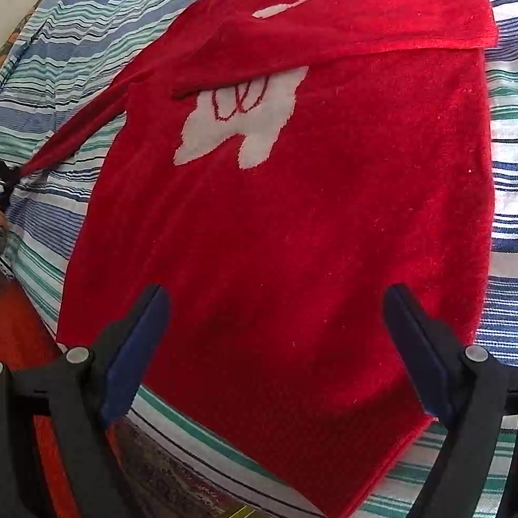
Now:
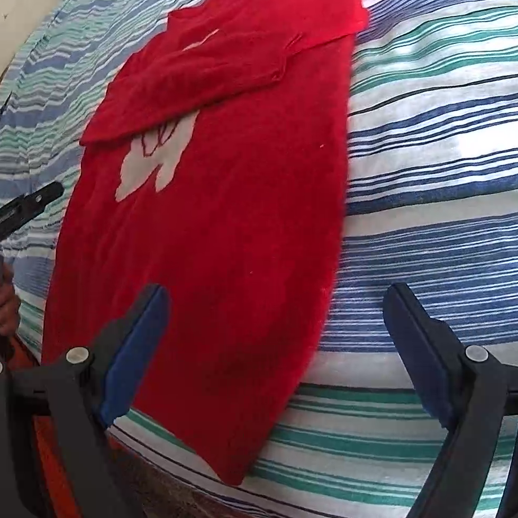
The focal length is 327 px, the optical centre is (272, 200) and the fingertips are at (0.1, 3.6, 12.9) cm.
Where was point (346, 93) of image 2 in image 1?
[486, 114]
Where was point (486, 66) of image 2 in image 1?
out of view
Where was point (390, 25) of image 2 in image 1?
out of view
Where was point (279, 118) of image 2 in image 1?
[404, 119]
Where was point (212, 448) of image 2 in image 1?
[305, 476]
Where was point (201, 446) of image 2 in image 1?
[283, 472]
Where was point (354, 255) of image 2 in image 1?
[490, 296]
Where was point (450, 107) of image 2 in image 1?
out of view
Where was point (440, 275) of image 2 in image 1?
out of view
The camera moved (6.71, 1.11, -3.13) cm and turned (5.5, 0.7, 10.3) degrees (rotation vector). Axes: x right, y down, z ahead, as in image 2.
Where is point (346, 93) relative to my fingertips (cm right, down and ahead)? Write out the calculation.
In image 1: (486, 114)
Lens distortion: too large to triangulate
Estimated depth ~ 19.5 cm
Right of the camera ~ 4.7 cm
Down from the camera ~ -6.8 cm
From the fingertips = (right, down, depth) - fingertips = (4.7, -6.8, 19.5) - (0.1, 3.6, 12.9) = (4.6, -10.4, 6.6) cm
Would the fingertips close on that exact spot? no
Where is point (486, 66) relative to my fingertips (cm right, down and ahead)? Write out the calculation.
In image 1: out of view, so can't triangulate
Estimated depth ~ 14.5 cm
Right of the camera ~ 12.2 cm
Down from the camera ~ -7.6 cm
From the fingertips = (right, down, depth) - fingertips = (12.2, -7.6, 14.5) - (0.1, 3.6, 12.9) = (12.1, -11.2, 1.6) cm
Would the fingertips close on that exact spot? no
